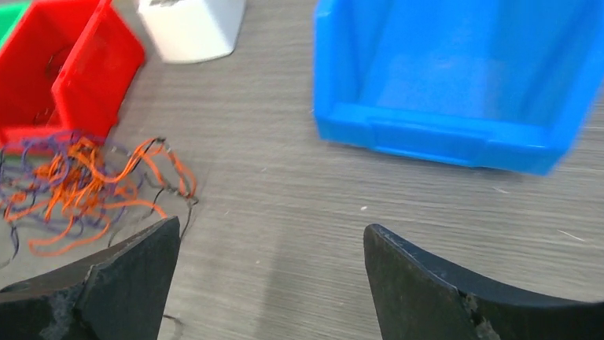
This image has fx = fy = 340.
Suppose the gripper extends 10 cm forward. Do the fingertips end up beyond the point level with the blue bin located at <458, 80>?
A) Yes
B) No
B

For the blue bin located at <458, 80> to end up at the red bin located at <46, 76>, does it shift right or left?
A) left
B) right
A

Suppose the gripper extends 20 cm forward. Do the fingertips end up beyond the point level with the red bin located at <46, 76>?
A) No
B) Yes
A

